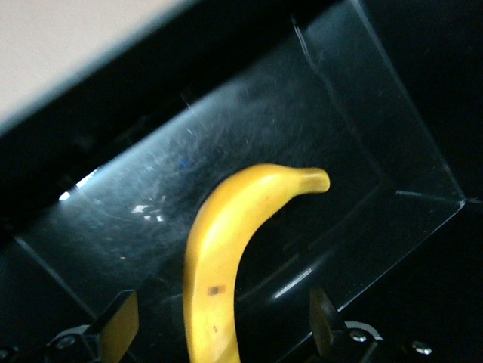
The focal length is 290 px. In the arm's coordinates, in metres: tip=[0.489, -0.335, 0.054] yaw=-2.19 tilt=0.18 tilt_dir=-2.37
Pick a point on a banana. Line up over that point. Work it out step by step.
Banana: pixel (253, 193)
Where the gripper would land: (221, 278)
Error right in the image ~ 0.023 m
Error up in the image ~ 0.053 m
Image right, in the arm's axes = (cos(yaw), sin(yaw)) = (cos(-2.19), sin(-2.19)) = (-0.580, -0.814)
Image up, in the arm's axes = (-sin(yaw), cos(yaw)) = (0.814, -0.580)
Move = error right * image right + error up * image up = 0.023 * (-0.580, -0.814) + 0.053 * (0.814, -0.580) = (0.030, -0.049) m
Target = tip + move = (0.489, -0.335) + (0.030, -0.049) = (0.519, -0.384) m
Length of the move = sqrt(0.030**2 + (-0.049)**2) = 0.057 m
Already lined up (within 0.02 m)? 0.057 >= 0.02, so no
